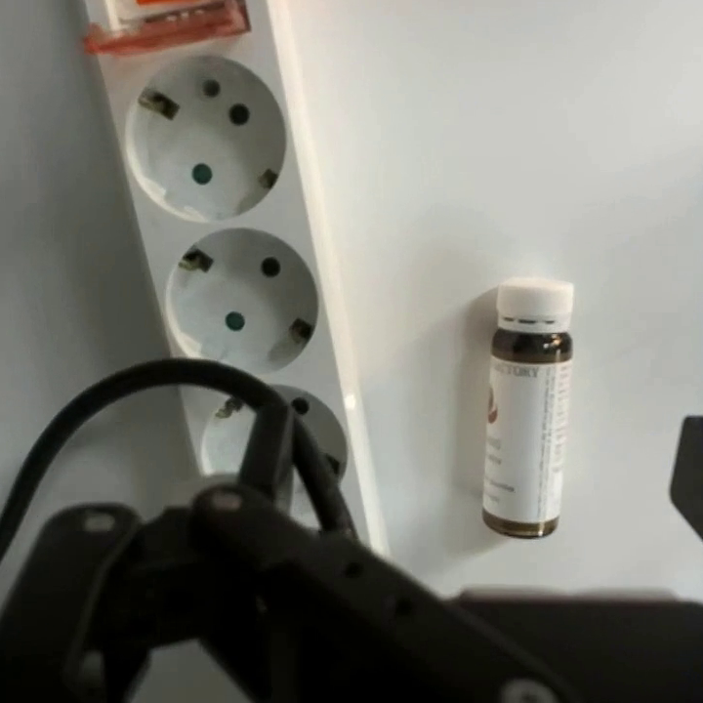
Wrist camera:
What's the distance to the small bottle at pixel column 527, row 430 from the camera position (mm)? Format: JSON
Answer:
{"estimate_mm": 214}
For a two-finger grasp, how wide is the small bottle at pixel column 527, row 430 (mm)? Format: JSON
Answer:
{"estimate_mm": 24}
Okay, and how long is the small bottle at pixel column 527, row 430 (mm)? Format: JSON
Answer:
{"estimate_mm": 80}
